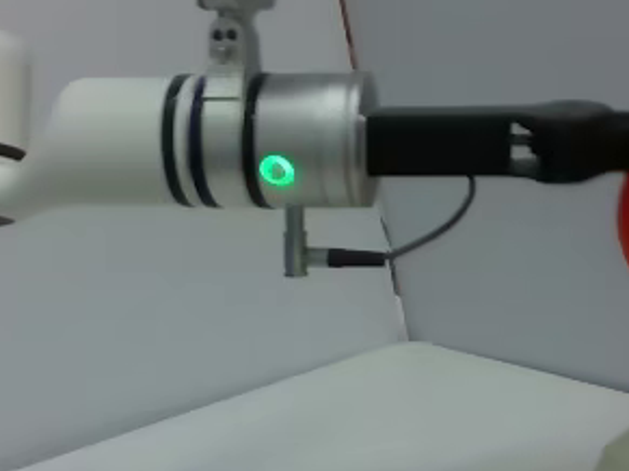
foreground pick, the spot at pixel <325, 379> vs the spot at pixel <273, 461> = spot at pixel <273, 461>
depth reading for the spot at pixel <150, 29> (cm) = 97.9
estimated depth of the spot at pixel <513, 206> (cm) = 91.5
